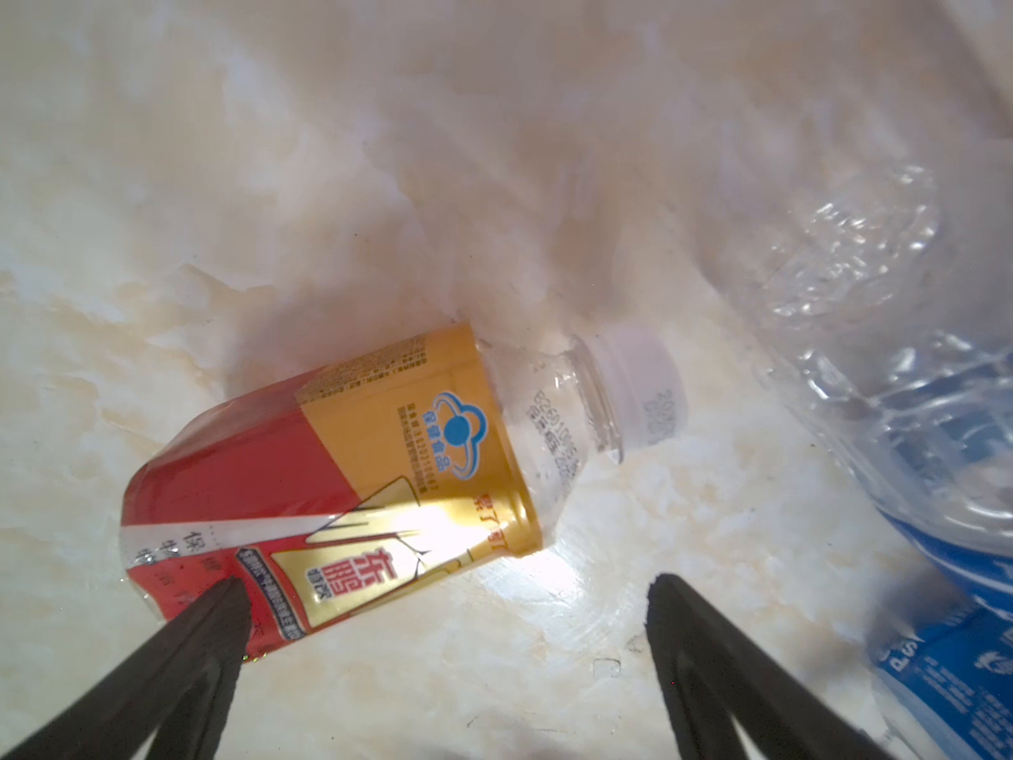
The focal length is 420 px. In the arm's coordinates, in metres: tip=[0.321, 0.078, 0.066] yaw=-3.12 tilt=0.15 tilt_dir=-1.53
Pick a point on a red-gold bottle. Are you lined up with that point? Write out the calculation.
Red-gold bottle: pixel (344, 486)
Going straight down, the gripper lands at: (440, 459)
Gap right in the image ≈ -0.020 m
Gap up in the image ≈ 0.027 m (as if seen from straight overhead; perspective puts the point's pixel below the landing spot)
Image right, in the arm's axes = (cos(yaw), sin(yaw)) = (cos(-3.12), sin(-3.12)) = (-1.000, -0.022)
Image up, in the arm's axes = (-sin(yaw), cos(yaw)) = (0.022, -1.000)
Move = gap right × image right + gap up × image up = -0.020 × (-1.000, -0.022) + 0.027 × (0.022, -1.000) = (0.021, -0.027) m
Goal = tip + move = (0.321, 0.078) + (0.021, -0.027) = (0.342, 0.051) m
Distance to move = √(0.021² + (-0.027)²) = 0.034 m
Lined up (within 0.02 m)? 0.034 ≥ 0.02, so no
